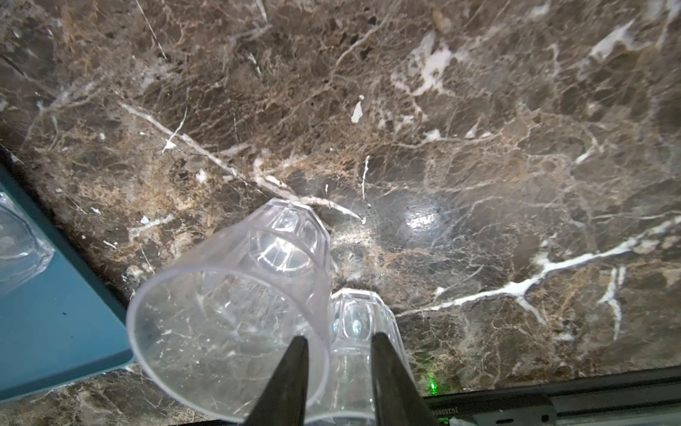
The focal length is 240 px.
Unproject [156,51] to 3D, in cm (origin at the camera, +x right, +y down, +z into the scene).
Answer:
(-10.8, -8.7, 13.9)

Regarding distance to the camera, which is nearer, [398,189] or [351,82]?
[351,82]

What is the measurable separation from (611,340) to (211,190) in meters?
0.33

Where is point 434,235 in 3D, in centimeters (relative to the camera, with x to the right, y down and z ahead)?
(6.7, 1.7, 17.0)

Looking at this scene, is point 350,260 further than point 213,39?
Yes

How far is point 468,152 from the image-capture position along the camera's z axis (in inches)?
5.85

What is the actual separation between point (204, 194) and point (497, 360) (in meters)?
0.27

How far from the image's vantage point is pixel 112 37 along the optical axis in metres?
0.14

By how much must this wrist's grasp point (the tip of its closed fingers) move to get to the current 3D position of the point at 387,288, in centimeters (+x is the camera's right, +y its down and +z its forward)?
(3.8, 0.7, 9.5)

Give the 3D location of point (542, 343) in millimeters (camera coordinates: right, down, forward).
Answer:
(170, 104, 200)

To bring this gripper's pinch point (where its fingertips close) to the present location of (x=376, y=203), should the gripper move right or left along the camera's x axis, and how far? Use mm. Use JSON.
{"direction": "right", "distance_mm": 26}

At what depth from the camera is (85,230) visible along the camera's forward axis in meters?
0.19

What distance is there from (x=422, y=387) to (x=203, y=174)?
0.26 meters

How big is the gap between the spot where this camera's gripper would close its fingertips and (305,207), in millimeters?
94

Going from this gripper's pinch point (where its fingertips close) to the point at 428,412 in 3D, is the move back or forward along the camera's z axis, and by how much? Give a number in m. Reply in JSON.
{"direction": "back", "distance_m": 0.035}

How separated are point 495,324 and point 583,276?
0.228 feet

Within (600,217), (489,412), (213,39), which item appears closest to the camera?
(213,39)

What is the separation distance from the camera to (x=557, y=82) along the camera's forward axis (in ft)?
0.43

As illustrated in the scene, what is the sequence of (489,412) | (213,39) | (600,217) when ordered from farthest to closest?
(489,412) → (600,217) → (213,39)

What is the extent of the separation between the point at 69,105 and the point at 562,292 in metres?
0.36

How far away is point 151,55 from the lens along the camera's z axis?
0.461ft

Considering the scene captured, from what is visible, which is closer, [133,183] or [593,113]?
[593,113]

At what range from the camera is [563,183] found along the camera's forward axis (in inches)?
5.98

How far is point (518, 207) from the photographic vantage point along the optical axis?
0.16 m

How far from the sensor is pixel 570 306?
0.18 metres

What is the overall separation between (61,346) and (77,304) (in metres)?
0.07

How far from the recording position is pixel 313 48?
0.13 metres
